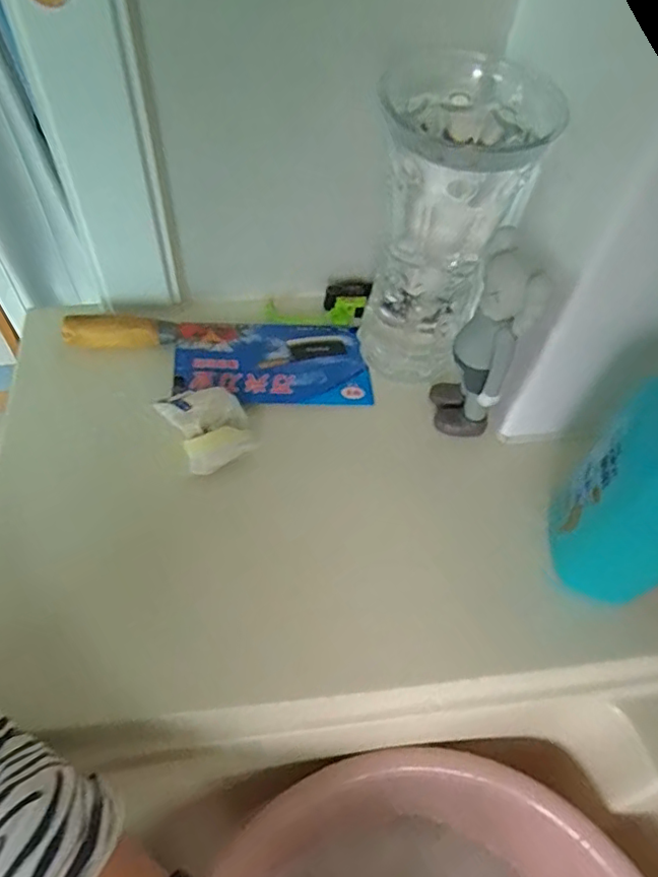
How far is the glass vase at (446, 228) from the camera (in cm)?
49.2
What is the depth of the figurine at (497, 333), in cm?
47.3
